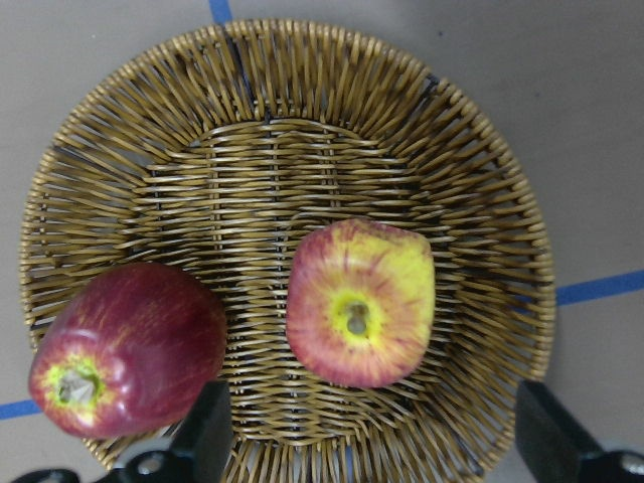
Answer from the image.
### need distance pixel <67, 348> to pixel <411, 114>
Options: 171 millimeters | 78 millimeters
171 millimeters

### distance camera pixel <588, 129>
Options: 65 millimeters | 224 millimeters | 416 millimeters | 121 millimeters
224 millimeters

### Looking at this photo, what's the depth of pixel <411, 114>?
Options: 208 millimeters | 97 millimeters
208 millimeters

